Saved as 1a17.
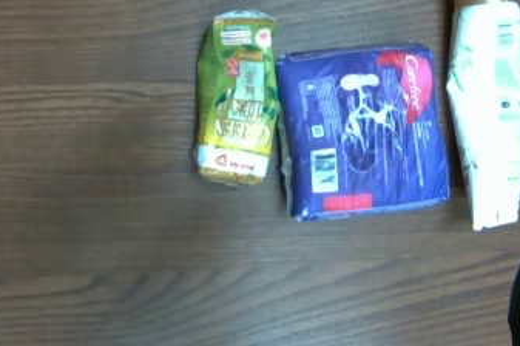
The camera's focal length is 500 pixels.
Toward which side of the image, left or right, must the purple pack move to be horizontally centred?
Left
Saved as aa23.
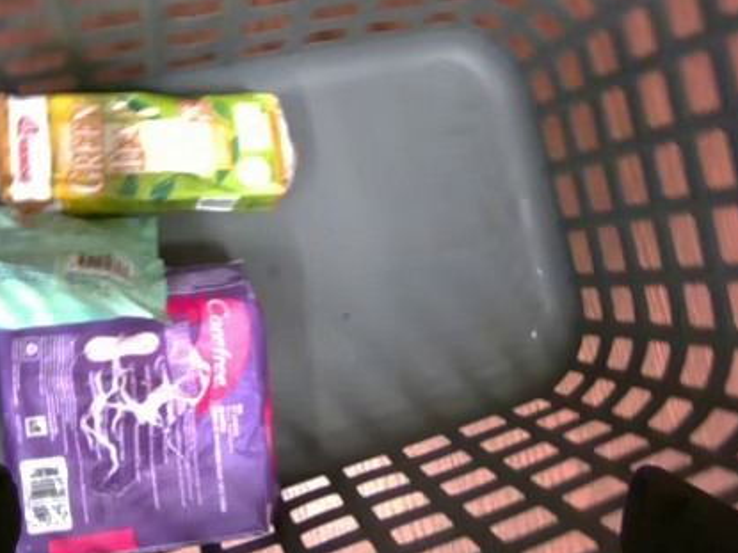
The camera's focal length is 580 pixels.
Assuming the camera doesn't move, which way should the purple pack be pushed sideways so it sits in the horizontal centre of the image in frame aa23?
Right
